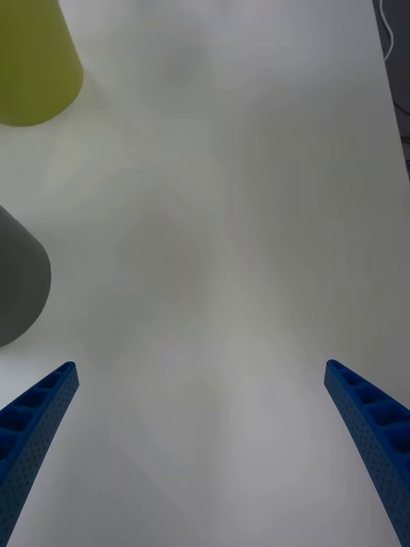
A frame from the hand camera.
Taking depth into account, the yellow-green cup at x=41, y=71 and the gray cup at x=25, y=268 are 262 millimetres apart.
